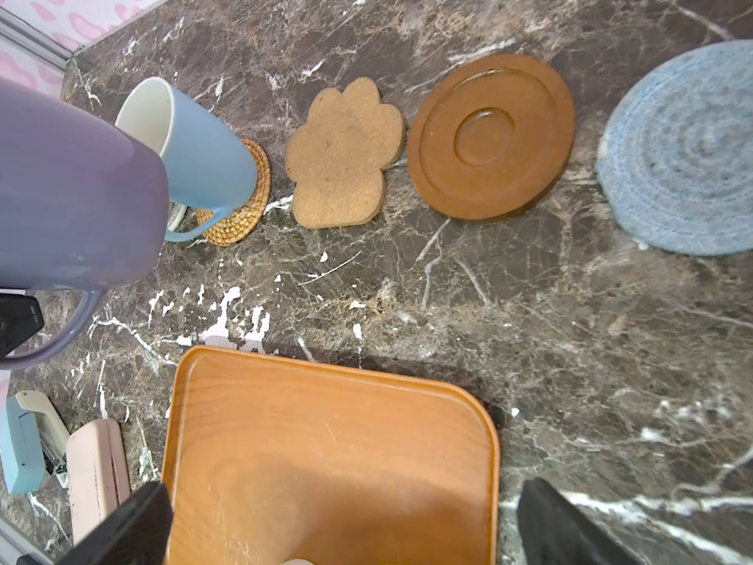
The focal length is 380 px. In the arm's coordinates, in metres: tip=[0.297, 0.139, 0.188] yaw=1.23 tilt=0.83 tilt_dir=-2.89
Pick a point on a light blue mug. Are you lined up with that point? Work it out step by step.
Light blue mug: pixel (191, 152)
Spot straight below the gripper: (480, 418)
Offset right in the picture ≈ -0.184 m
Offset up in the picture ≈ 0.185 m
Picture right, in the arm's axes = (cos(yaw), sin(yaw)) = (cos(1.23), sin(1.23)) = (0.334, 0.942)
Picture up, in the arm's axes = (-sin(yaw), cos(yaw)) = (-0.942, 0.334)
Move = offset right × picture right + offset up × picture up = -0.184 × (0.334, 0.942) + 0.185 × (-0.942, 0.334) = (-0.236, -0.112) m
Target = tip + move = (0.297, 0.139) + (-0.236, -0.112) = (0.061, 0.027) m
Length of the move = √((-0.236)² + (-0.112)²) = 0.261 m
Lined up (within 0.02 m)? 0.261 ≥ 0.02, so no
